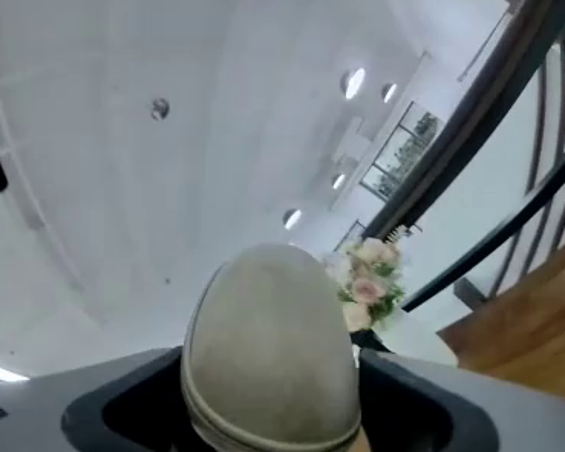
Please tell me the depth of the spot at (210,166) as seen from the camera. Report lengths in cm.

371.2

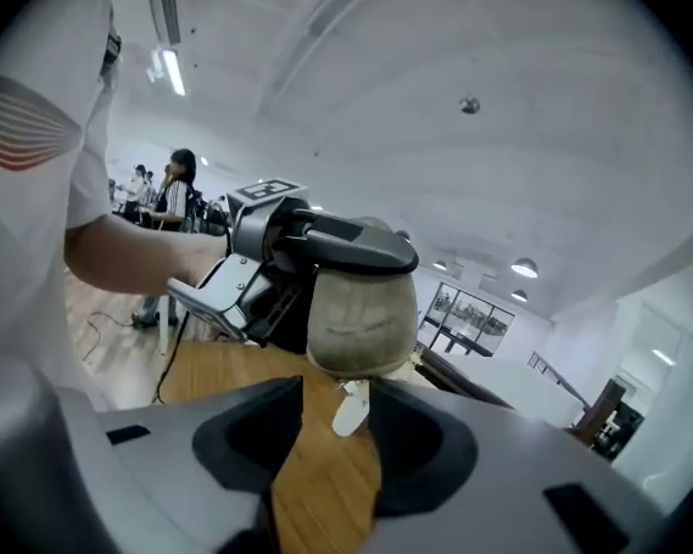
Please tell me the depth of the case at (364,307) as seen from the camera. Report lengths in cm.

11.1

